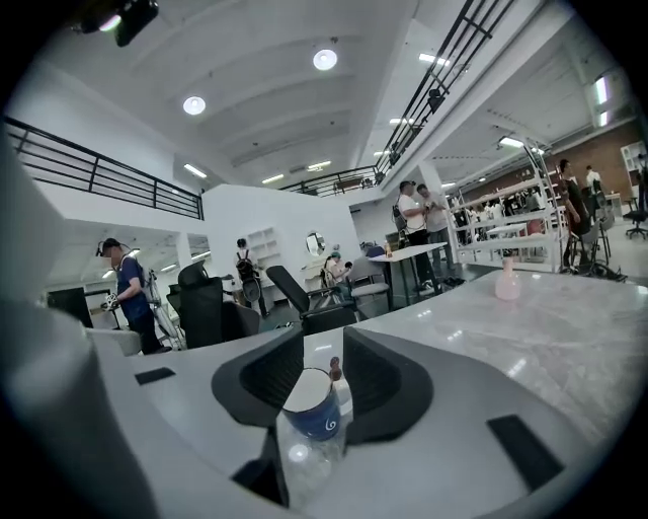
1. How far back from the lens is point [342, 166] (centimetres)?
792.7 cm
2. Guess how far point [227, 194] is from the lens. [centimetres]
346.0 cm
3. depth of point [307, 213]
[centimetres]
345.3 cm
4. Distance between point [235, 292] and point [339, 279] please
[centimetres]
227.8 cm
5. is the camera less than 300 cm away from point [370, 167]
no
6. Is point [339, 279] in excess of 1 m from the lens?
yes
